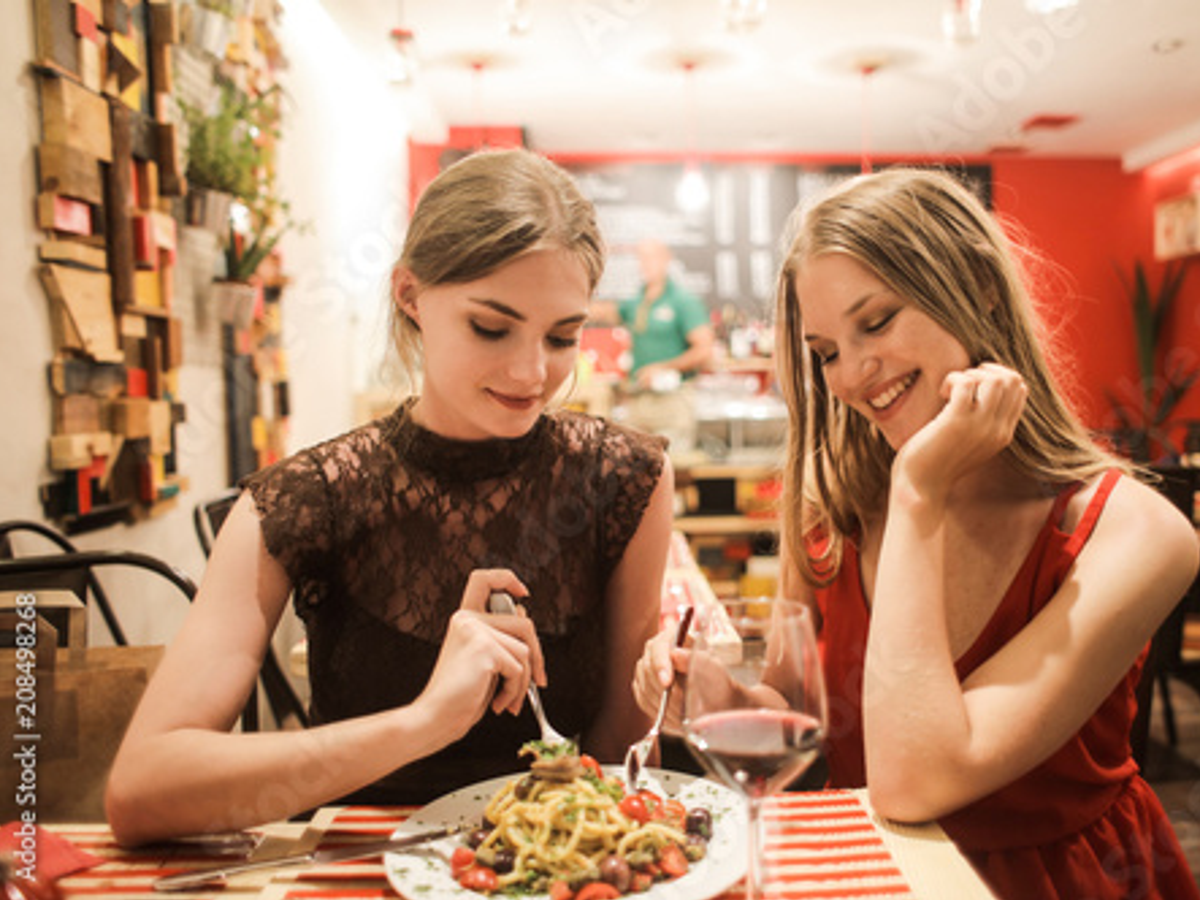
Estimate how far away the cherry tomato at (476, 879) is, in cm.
81.6
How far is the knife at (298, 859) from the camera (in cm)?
85.9
